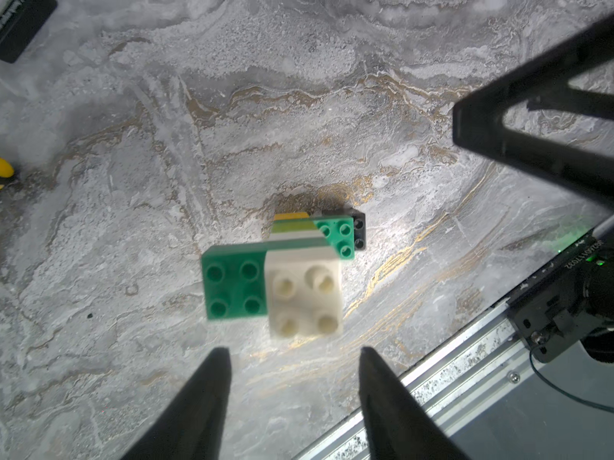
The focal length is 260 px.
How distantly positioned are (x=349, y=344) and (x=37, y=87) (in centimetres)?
37.5

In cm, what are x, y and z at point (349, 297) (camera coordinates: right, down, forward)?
(4.4, 6.6, 27.8)

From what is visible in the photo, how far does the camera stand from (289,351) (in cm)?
28.1

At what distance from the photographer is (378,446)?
3.32 inches

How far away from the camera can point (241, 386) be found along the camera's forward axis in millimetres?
283

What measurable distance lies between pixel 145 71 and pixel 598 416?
0.608 metres

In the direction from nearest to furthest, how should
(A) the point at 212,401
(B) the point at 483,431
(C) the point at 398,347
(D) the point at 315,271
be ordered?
(A) the point at 212,401
(D) the point at 315,271
(C) the point at 398,347
(B) the point at 483,431

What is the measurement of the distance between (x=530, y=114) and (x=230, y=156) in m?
0.298

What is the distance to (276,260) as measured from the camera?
10.5 centimetres

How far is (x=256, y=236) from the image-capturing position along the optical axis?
0.839 feet

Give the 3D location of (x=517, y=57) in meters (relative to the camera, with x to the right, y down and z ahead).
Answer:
(0.203, -0.156, 0.252)

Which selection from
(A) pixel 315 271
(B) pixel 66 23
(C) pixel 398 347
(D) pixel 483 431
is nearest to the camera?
(A) pixel 315 271

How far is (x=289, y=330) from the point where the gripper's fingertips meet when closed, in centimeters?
1.2

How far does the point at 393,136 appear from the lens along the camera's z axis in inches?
9.94

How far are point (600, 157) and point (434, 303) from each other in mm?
224

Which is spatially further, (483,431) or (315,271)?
(483,431)

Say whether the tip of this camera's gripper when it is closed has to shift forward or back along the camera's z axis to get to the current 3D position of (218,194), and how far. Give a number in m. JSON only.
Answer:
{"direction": "forward", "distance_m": 0.147}

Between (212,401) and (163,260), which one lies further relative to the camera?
(163,260)

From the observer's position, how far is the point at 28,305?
0.798ft

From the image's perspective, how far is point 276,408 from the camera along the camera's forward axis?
293mm

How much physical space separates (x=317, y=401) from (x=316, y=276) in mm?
253

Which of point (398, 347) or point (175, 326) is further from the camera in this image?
point (398, 347)

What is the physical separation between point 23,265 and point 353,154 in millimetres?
334

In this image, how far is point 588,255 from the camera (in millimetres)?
291

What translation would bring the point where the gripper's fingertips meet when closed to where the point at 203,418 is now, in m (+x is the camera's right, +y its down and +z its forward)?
(-0.025, 0.004, -0.023)

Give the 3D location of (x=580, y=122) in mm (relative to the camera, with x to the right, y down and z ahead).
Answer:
(276, -102, 270)

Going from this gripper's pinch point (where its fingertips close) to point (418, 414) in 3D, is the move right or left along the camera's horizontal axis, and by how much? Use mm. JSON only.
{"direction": "right", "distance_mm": 32}
